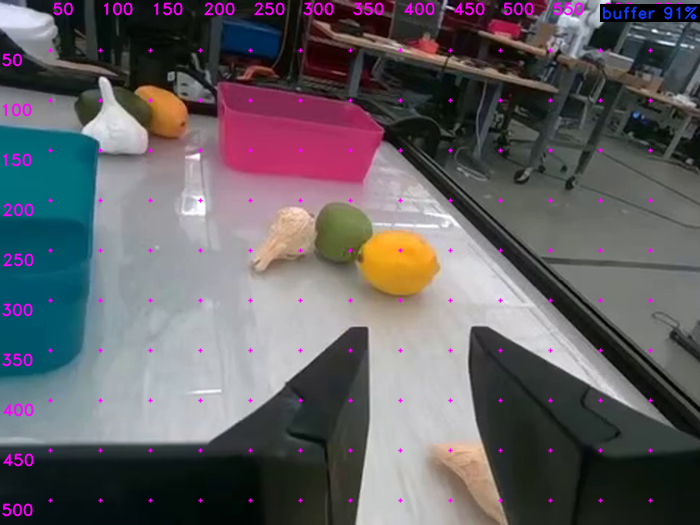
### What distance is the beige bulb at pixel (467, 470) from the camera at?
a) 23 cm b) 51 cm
a

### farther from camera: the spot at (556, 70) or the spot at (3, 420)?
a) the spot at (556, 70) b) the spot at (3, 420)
a

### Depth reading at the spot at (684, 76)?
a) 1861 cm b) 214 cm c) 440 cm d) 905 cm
c

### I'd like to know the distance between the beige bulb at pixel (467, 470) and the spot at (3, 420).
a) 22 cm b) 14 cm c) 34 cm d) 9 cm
a

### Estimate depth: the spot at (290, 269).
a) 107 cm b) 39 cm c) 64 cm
b

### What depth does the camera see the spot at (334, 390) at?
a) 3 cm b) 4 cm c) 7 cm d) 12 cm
c

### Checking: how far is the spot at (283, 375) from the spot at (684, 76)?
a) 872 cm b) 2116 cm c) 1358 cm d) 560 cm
d

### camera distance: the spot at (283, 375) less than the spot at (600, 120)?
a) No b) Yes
b

